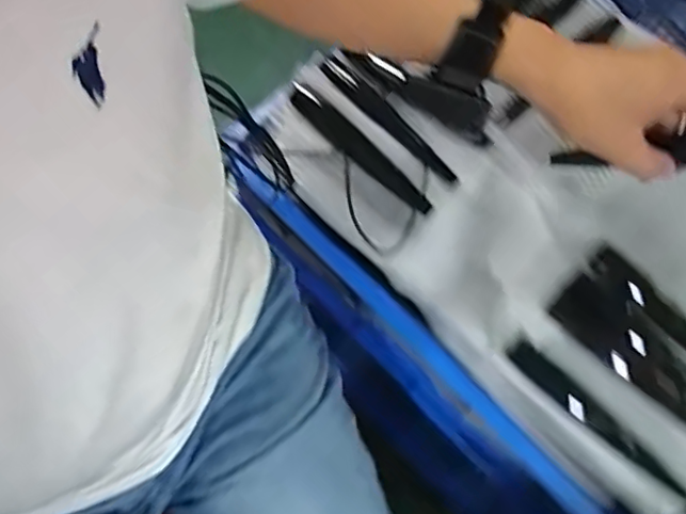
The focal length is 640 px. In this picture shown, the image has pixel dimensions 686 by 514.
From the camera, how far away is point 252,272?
55.6 centimetres

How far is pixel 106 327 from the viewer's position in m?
0.332

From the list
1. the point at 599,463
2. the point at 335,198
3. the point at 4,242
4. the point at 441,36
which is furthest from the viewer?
the point at 335,198

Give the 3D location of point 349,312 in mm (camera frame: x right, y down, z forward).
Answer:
(8, 65, 744)

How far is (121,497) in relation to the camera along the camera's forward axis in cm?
51.3

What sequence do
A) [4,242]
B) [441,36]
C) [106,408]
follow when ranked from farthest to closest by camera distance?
[441,36]
[106,408]
[4,242]

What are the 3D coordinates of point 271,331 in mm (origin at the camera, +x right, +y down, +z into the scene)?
(-62, 64, 560)

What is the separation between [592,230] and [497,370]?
15.0cm

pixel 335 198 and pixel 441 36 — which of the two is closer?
pixel 441 36

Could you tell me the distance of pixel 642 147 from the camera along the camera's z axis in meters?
0.465

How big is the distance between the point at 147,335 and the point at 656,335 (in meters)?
0.408

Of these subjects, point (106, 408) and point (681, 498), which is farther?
point (681, 498)

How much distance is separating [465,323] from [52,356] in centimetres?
34.7

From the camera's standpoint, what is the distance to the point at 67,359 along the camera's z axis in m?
0.325

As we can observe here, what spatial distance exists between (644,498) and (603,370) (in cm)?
10.7

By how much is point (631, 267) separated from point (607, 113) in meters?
0.153

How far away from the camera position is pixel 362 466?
0.527m

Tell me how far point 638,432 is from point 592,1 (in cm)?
41.4

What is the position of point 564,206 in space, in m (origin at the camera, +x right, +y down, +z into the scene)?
(0.199, -0.045, 0.570)

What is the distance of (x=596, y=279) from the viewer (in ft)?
1.809

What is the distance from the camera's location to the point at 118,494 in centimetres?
50.9

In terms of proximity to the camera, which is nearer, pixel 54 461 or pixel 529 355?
pixel 54 461

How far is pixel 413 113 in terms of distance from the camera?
604mm
